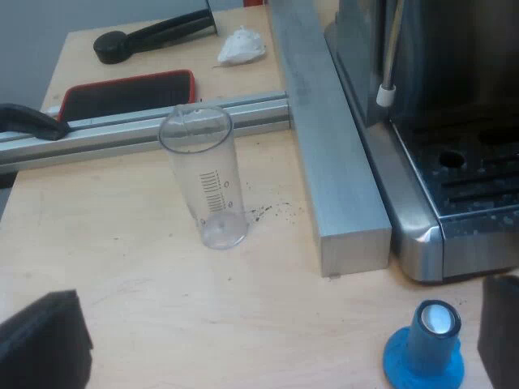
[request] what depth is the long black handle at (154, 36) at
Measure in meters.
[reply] about 0.619 meters
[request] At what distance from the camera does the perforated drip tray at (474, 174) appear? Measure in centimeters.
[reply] about 36.1 centimeters
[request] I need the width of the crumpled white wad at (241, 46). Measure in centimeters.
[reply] about 5.3 centimeters
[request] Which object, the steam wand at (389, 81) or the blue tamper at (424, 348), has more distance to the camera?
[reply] the steam wand
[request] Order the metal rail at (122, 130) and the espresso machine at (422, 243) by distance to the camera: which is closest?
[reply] the espresso machine
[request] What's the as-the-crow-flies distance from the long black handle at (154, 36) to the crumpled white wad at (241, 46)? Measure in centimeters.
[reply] about 12.0 centimeters
